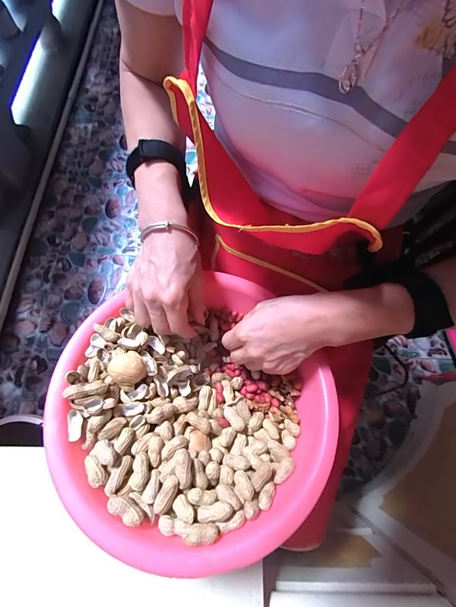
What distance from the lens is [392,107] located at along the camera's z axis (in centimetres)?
15.4

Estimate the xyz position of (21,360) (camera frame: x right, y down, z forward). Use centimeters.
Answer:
(-55.3, 15.2, 74.0)

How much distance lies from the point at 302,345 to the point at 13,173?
42.89 inches

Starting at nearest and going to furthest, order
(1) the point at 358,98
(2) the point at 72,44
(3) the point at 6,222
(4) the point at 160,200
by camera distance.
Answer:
(1) the point at 358,98 → (4) the point at 160,200 → (3) the point at 6,222 → (2) the point at 72,44

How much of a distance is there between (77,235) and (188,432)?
824 millimetres

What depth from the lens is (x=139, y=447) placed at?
0.816 feet

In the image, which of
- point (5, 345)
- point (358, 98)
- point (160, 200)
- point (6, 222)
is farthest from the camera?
point (6, 222)

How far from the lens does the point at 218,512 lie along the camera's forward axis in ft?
0.72

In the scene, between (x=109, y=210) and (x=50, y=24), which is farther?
(x=50, y=24)

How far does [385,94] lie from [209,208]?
142 millimetres

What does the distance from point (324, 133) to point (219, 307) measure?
0.721ft

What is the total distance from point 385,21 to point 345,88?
30 mm

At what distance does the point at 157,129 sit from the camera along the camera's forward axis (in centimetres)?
28.9

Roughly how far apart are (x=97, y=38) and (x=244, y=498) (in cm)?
175.6

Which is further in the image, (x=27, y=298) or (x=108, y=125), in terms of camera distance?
(x=108, y=125)

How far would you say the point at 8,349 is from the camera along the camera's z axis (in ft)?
2.42

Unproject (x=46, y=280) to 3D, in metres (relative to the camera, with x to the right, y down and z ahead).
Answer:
(-0.553, -0.071, 0.838)

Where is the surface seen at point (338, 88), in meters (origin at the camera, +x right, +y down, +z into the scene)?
(0.065, -0.127, 0.163)

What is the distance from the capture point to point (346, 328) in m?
0.24

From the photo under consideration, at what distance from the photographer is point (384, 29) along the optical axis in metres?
0.14

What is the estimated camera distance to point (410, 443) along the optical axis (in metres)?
0.65

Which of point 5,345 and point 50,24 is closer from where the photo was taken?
point 5,345

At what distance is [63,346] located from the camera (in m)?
0.78
